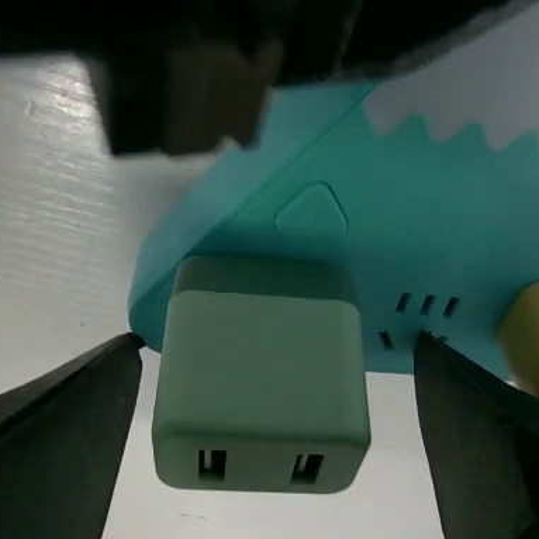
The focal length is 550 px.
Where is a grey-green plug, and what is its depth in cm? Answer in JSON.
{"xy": [262, 394], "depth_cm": 10.5}
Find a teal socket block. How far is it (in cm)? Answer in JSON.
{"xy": [466, 239], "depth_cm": 12.3}
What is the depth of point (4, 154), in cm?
14.8
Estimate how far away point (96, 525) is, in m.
0.119
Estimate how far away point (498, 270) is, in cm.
12.9
